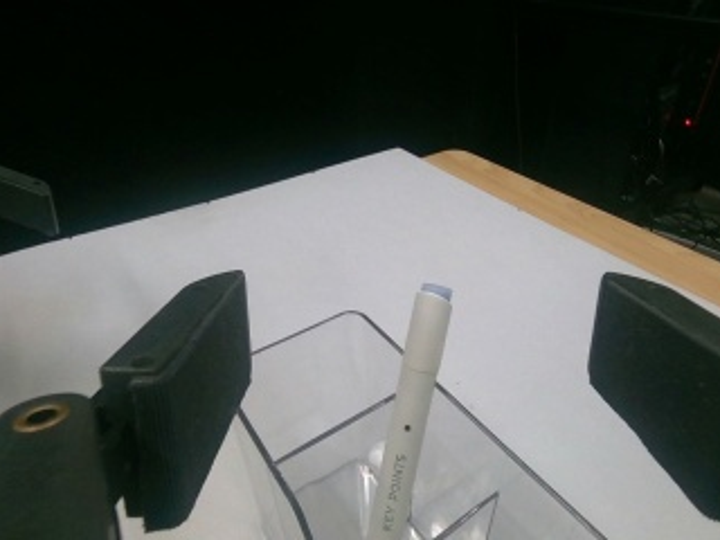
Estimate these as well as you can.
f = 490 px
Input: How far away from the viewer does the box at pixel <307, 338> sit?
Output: Around 19.2cm
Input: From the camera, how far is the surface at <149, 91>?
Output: Around 73.7cm
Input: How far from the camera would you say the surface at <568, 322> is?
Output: Around 34.4cm
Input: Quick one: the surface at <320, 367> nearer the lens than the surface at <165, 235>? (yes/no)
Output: Yes
